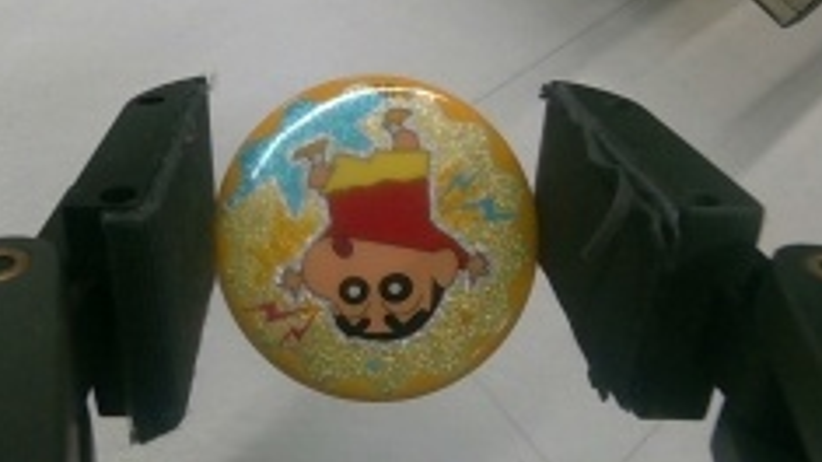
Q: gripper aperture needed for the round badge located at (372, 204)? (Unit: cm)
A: 4.0 cm
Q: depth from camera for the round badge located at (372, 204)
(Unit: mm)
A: 92 mm
